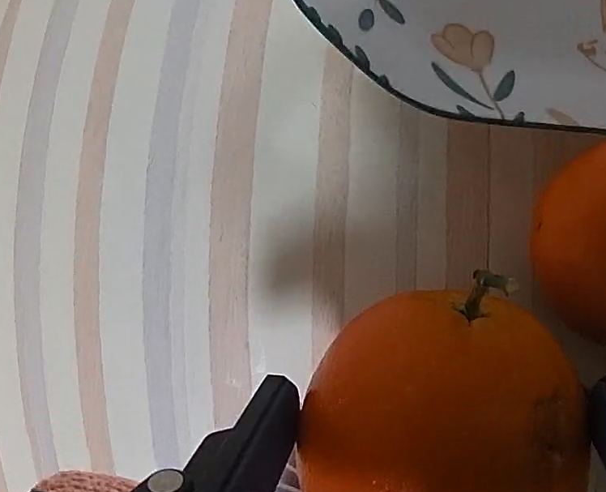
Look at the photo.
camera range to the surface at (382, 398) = 8.7cm
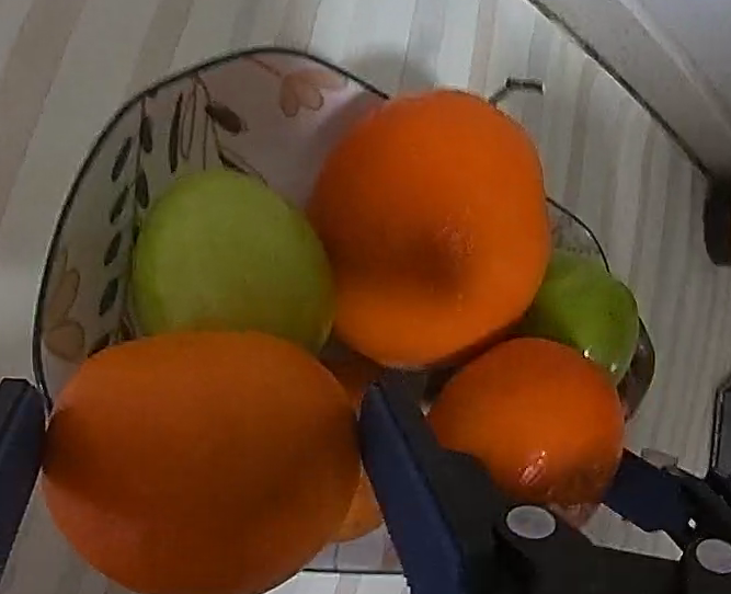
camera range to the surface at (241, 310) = 15.8cm
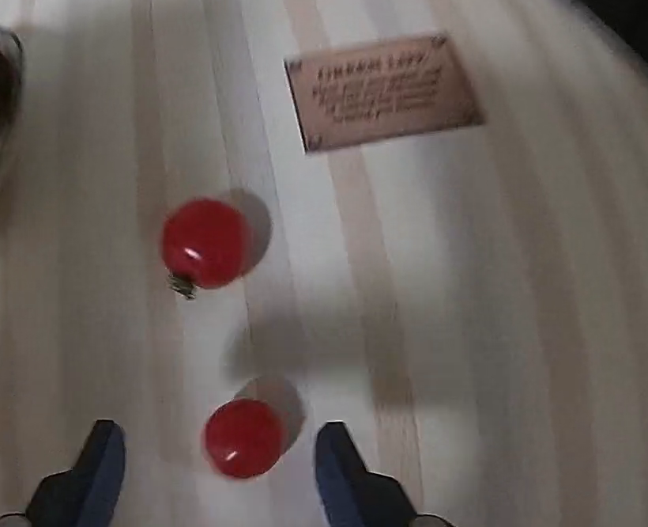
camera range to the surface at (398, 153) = 18.5cm
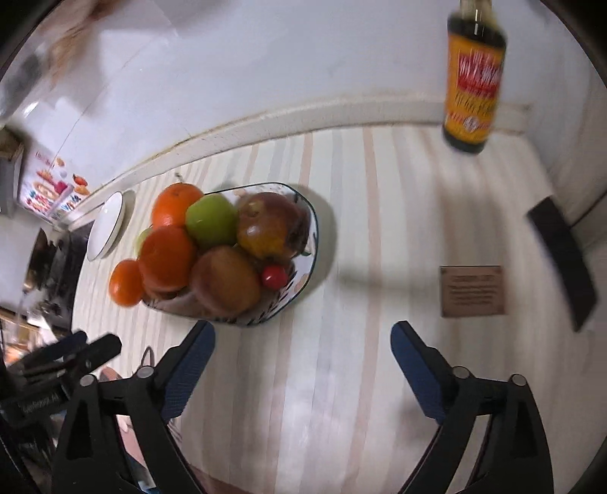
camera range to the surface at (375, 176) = 24.8cm
